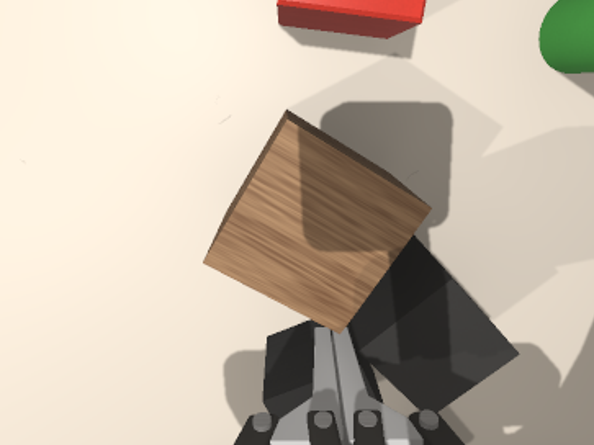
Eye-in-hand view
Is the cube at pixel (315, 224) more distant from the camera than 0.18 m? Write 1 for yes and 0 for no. 0
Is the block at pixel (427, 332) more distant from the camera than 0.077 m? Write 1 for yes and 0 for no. 1
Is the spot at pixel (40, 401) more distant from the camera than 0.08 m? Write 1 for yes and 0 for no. 1
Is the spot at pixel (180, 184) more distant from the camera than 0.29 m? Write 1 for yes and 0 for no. 0
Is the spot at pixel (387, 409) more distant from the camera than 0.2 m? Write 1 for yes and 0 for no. 0
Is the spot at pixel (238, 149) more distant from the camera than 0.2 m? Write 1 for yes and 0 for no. 0
